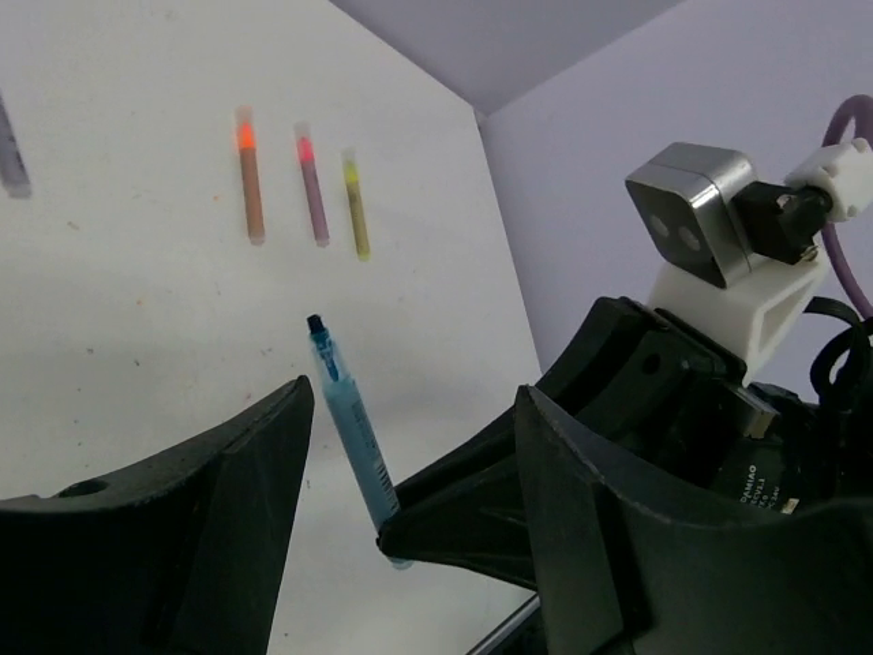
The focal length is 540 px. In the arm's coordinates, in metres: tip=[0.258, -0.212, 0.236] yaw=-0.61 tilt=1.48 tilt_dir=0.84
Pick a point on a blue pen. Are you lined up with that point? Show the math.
Blue pen: at (341, 392)
Going straight down, the gripper lands at: (336, 417)
Error right in the picture ≈ -0.002 m
Error up in the picture ≈ 0.007 m
Picture right, in the arm's axes = (cos(yaw), sin(yaw)) = (cos(-0.61), sin(-0.61)) = (0.820, -0.573)
Picture up, in the arm's axes = (-sin(yaw), cos(yaw)) = (0.573, 0.820)
Move = error right * picture right + error up * picture up = -0.002 * (0.820, -0.573) + 0.007 * (0.573, 0.820) = (0.002, 0.007) m
Target = tip + move = (0.258, -0.212) + (0.002, 0.007) = (0.260, -0.205) m
Length of the move = sqrt(0.002^2 + 0.007^2) = 0.007 m
Lined up (within 0.02 m)? 0.007 < 0.02, so yes
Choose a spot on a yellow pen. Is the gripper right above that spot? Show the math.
Yellow pen: at (349, 167)
Going straight down, the gripper lands at: (336, 417)
Error right in the picture ≈ 0.144 m
Error up in the picture ≈ 0.360 m
Picture right, in the arm's axes = (cos(yaw), sin(yaw)) = (cos(-0.61), sin(-0.61)) = (0.820, -0.573)
Picture up, in the arm's axes = (-sin(yaw), cos(yaw)) = (0.573, 0.820)
Move = error right * picture right + error up * picture up = 0.144 * (0.820, -0.573) + 0.360 * (0.573, 0.820) = (0.324, 0.213) m
Target = tip + move = (0.258, -0.212) + (0.324, 0.213) = (0.582, 0.001) m
Length of the move = sqrt(0.324^2 + 0.213^2) = 0.388 m
Lined up (within 0.02 m)? 0.388 >= 0.02, so no
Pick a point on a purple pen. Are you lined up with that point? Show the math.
Purple pen: at (302, 130)
Going straight down, the gripper lands at: (336, 417)
Error right in the picture ≈ 0.082 m (measured parallel to the ground, though from here the point appears left of the landing spot)
Error up in the picture ≈ 0.356 m
Picture right, in the arm's axes = (cos(yaw), sin(yaw)) = (cos(-0.61), sin(-0.61)) = (0.820, -0.573)
Picture up, in the arm's axes = (-sin(yaw), cos(yaw)) = (0.573, 0.820)
Move = error right * picture right + error up * picture up = 0.082 * (0.820, -0.573) + 0.356 * (0.573, 0.820) = (0.271, 0.245) m
Target = tip + move = (0.258, -0.212) + (0.271, 0.245) = (0.529, 0.033) m
Length of the move = sqrt(0.271^2 + 0.245^2) = 0.365 m
Lined up (within 0.02 m)? 0.365 >= 0.02, so no
